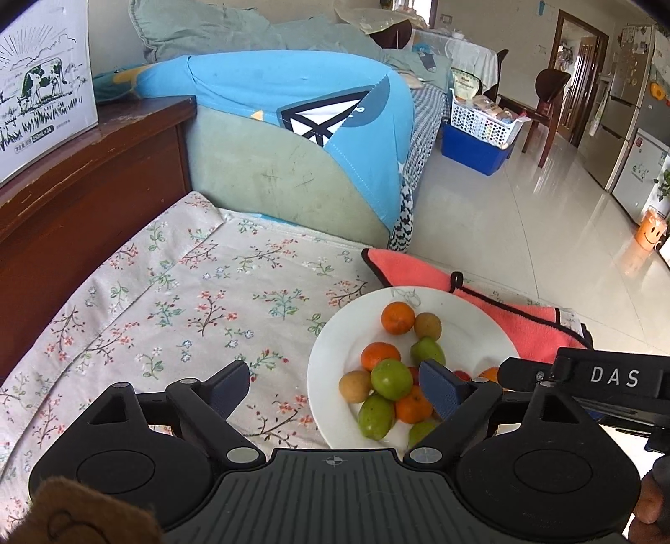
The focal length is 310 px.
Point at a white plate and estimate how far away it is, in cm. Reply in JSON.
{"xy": [473, 342], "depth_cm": 28.5}
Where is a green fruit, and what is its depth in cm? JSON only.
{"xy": [392, 378], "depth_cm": 21.9}
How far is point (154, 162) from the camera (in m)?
0.34
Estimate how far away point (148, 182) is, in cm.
33.9
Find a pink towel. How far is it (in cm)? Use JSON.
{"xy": [536, 331], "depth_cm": 26.6}
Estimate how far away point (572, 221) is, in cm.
131.0
